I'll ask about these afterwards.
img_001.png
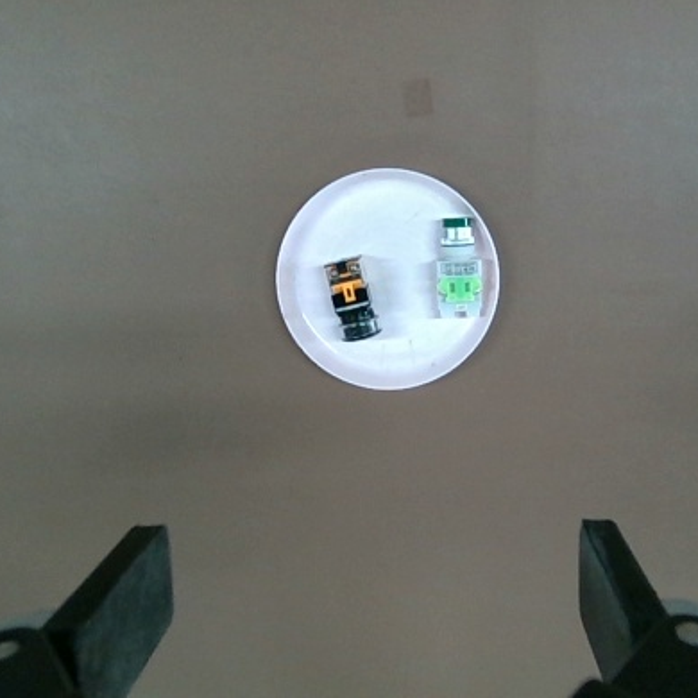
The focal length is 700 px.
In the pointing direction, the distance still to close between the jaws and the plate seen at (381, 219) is 17 inches.
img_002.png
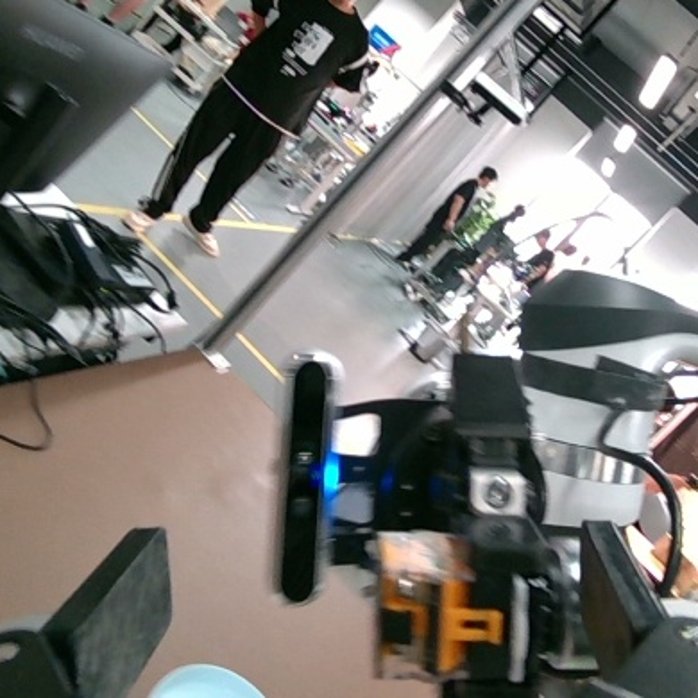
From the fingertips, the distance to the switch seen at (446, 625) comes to 3 inches.
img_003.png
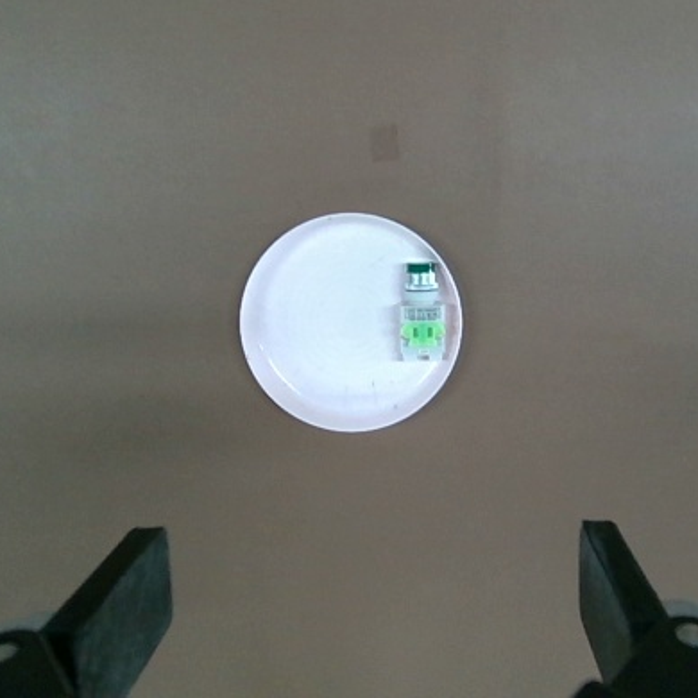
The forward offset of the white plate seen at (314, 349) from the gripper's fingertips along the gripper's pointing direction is 17 inches.
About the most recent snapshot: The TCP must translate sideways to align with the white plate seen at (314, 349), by 3 inches left.
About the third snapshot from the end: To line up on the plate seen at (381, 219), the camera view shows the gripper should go up.
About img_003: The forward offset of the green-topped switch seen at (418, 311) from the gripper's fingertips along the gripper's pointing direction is 16 inches.
